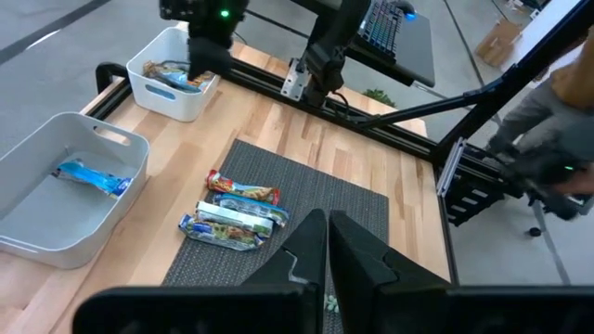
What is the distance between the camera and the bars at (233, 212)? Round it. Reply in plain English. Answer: The bars at (233, 212) is at a depth of 49 cm.
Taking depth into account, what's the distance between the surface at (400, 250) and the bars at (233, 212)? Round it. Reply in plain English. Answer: The surface at (400, 250) and the bars at (233, 212) sit about 34 cm from each other.
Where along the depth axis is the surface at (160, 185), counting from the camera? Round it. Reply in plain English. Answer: The surface at (160, 185) lies at roughly 51 cm from the camera.
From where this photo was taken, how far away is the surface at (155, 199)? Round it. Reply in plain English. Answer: The z-distance from the camera to the surface at (155, 199) is 49 cm.
